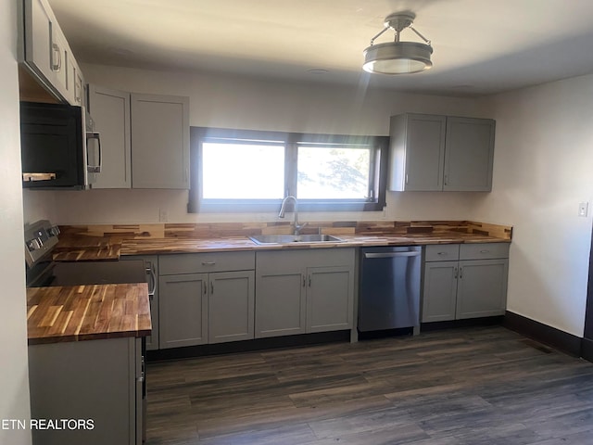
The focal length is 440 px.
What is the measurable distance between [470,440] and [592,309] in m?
1.92

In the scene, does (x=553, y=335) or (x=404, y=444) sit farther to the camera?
(x=553, y=335)

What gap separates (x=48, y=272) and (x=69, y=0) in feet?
4.78

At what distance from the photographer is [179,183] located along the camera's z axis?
360cm

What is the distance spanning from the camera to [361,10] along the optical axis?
2.32m

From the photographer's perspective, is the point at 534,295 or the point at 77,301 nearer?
the point at 77,301

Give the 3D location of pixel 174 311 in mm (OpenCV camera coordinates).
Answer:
(-931, 676, 3379)

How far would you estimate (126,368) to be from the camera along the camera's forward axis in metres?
1.69

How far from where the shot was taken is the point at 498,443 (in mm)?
2426

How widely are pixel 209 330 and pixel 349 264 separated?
4.25 feet

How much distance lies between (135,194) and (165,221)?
334mm

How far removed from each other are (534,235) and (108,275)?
368cm

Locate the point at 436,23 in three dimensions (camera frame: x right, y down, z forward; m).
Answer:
(0.79, -1.12, 2.50)

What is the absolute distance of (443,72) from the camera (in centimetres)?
362

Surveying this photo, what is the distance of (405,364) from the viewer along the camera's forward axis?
3453 mm

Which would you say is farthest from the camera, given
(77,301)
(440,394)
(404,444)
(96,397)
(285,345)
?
(285,345)

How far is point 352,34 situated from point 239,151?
1706 millimetres

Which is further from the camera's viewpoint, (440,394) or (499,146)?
(499,146)

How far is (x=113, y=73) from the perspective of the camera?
362 cm

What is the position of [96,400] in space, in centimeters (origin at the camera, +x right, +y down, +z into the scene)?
(-75, 67, 167)

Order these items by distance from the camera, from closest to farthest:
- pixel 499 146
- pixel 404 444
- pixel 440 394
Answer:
pixel 404 444 < pixel 440 394 < pixel 499 146

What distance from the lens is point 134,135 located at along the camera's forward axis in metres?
3.42

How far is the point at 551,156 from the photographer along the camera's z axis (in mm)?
3953
